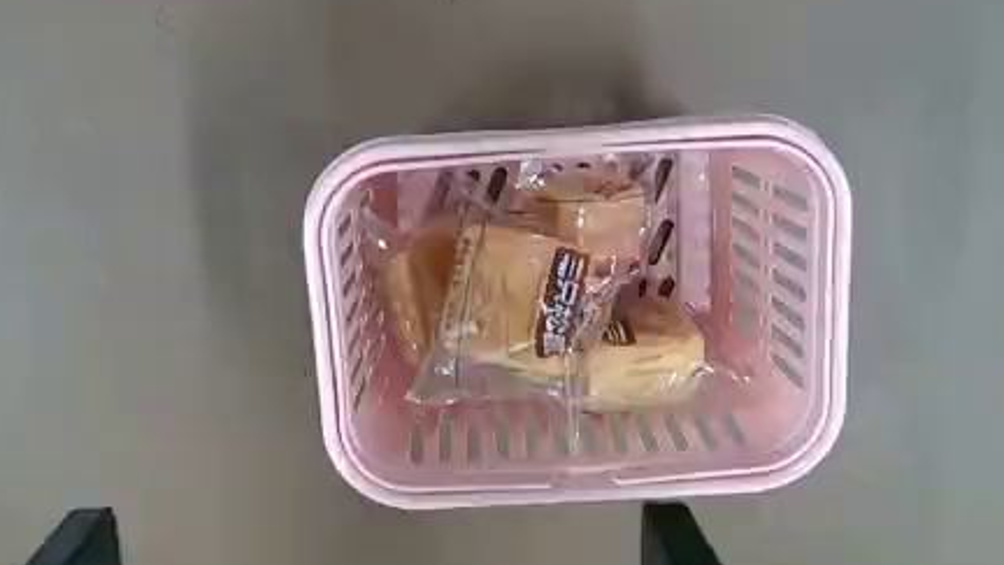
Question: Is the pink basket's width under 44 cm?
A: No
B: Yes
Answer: B

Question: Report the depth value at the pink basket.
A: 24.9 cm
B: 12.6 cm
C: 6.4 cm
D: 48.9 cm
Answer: D

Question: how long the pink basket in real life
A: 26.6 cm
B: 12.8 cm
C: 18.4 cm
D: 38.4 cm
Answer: A

